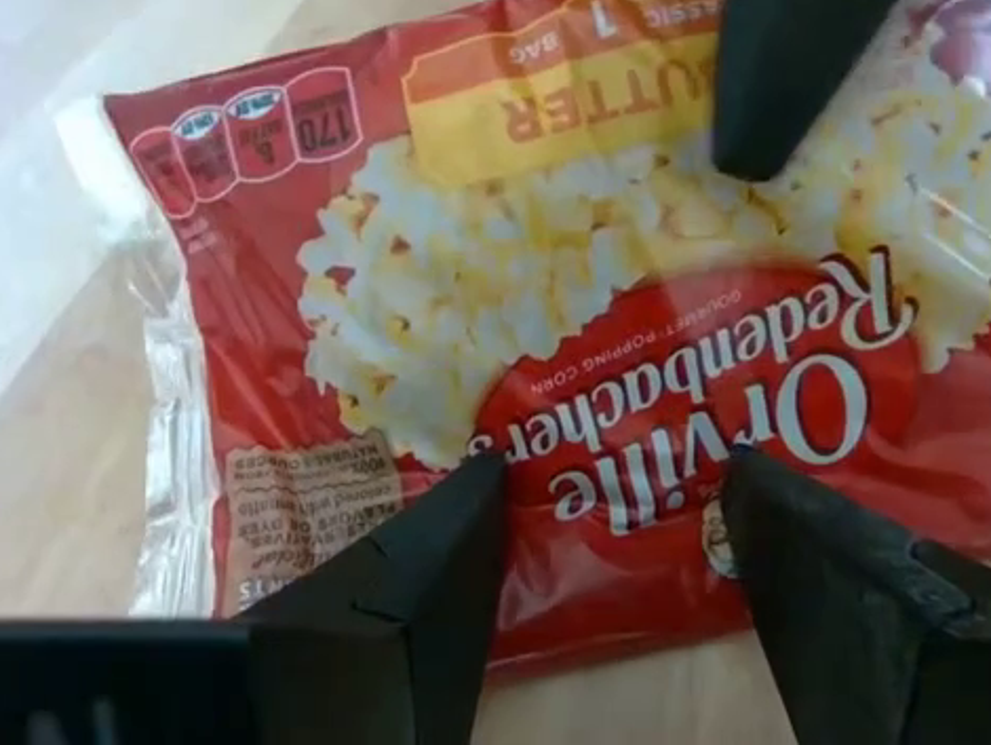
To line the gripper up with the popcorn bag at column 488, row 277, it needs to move 0.8 in left.
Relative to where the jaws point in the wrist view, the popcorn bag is 1.3 in up.
